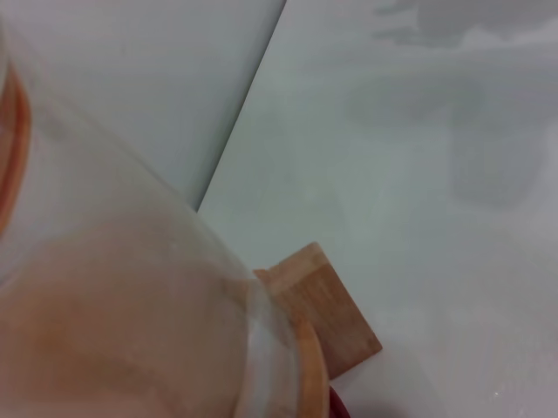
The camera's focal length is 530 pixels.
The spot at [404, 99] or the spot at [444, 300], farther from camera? The spot at [404, 99].
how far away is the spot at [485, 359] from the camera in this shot About 12.4 inches.
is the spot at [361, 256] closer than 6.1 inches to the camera No.
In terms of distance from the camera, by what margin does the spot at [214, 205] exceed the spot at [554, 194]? About 3.9 inches.
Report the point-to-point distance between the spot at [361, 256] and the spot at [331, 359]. About 3.5 inches.
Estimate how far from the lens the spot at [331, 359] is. About 12.3 inches.
